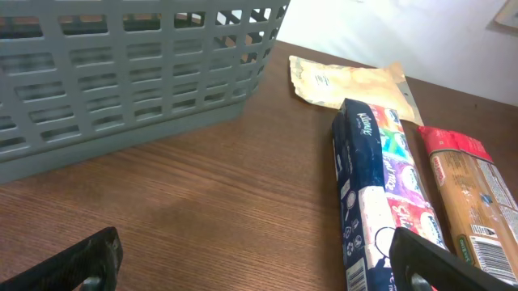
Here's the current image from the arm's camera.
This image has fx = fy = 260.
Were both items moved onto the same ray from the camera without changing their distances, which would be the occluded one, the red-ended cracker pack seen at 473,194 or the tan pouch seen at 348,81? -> the tan pouch
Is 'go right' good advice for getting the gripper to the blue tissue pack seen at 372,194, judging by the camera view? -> yes
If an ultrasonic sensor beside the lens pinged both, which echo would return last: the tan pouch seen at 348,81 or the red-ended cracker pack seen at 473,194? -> the tan pouch
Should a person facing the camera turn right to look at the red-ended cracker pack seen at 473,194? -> no
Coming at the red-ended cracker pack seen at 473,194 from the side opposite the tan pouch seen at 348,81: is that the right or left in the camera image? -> right
